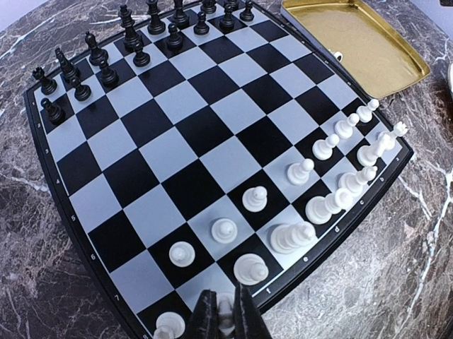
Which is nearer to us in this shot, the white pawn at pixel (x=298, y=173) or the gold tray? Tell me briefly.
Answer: The nearer one is the white pawn.
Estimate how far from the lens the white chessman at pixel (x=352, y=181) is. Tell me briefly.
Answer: Maybe 15.6 centimeters.
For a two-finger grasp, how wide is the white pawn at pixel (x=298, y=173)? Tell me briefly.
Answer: I'd put it at 1.4 centimeters.
